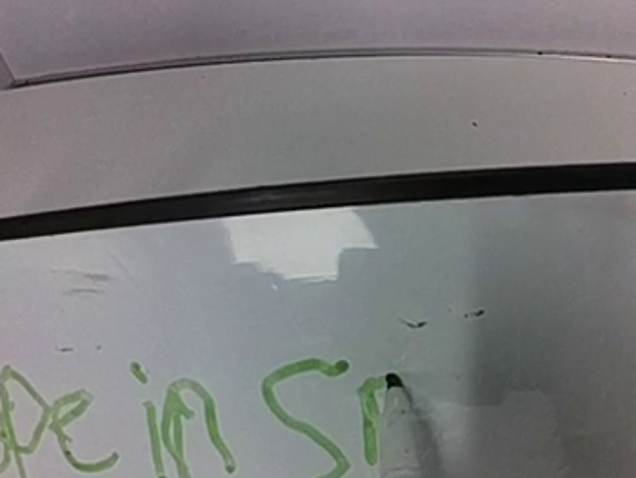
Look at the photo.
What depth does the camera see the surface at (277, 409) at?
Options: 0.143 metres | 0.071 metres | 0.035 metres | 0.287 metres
0.143 metres
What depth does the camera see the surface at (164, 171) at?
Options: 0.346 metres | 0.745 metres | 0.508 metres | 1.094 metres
0.508 metres
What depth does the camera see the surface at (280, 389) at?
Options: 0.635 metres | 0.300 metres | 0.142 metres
0.142 metres
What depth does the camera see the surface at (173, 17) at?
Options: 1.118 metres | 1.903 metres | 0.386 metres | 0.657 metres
0.657 metres
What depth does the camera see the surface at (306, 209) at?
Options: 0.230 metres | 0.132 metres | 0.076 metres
0.132 metres
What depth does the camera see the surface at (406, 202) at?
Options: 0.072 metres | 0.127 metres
0.127 metres
